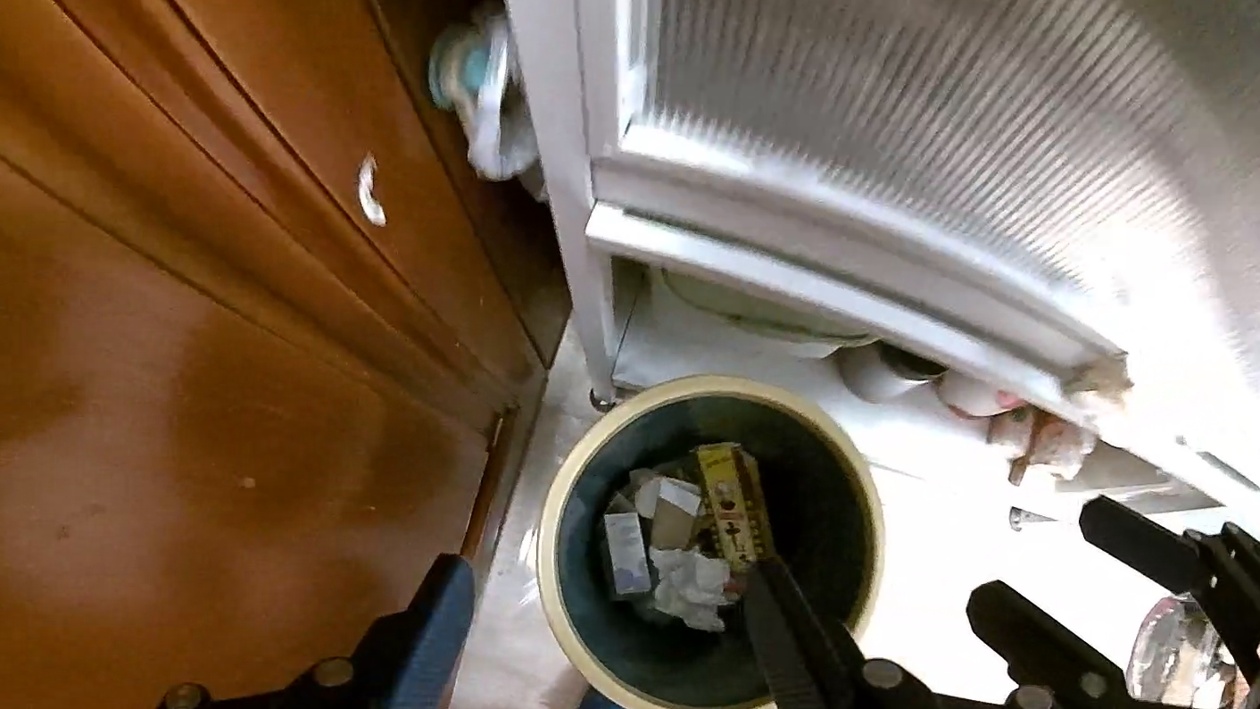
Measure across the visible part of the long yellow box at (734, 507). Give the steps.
True span ≈ 5.1 cm
Endpoints: (707, 513), (765, 501)
Span in the image = sqrt((765 - 707)^2 + (513 - 501)^2) = 59 px
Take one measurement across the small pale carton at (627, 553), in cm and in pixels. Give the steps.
True span ≈ 7.9 cm
Endpoints: (621, 511), (634, 595)
Span in the image = sqrt((634 - 621)^2 + (595 - 511)^2) = 85 px
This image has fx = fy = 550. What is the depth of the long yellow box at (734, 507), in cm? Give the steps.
Distance from the camera = focal length * true span / span in the image = 550 * 5.1 / 59 = 47.5 cm
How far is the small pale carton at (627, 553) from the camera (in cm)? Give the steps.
Distance from the camera = focal length * true span / span in the image = 550 * 7.9 / 85 = 51.1 cm
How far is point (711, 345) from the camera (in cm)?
47.0
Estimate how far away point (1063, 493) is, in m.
0.422
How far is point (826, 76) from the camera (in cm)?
11.7
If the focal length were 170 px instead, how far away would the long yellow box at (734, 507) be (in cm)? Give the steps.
Distance from the camera = focal length * true span / span in the image = 170 * 5.1 / 59 = 14.7 cm
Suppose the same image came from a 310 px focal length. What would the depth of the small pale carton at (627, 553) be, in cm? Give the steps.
Distance from the camera = focal length * true span / span in the image = 310 * 7.9 / 85 = 28.8 cm
